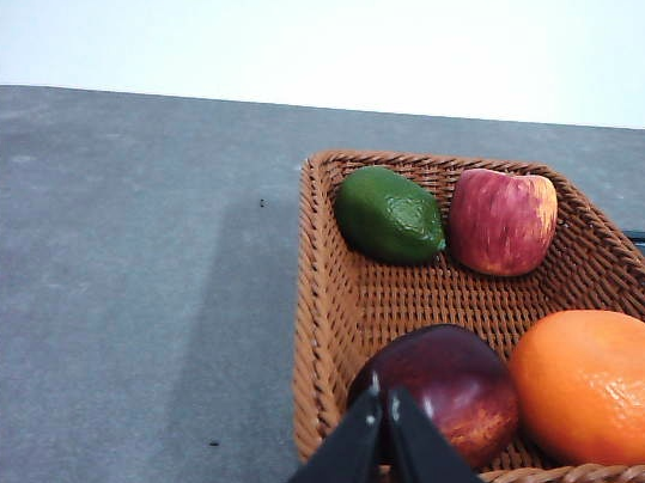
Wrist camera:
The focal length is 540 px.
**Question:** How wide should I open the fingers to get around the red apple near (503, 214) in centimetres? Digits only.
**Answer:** 6.8

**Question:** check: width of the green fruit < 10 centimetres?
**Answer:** yes

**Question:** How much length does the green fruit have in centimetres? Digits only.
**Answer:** 8.0

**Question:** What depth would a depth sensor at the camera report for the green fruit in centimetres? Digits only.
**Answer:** 34.6

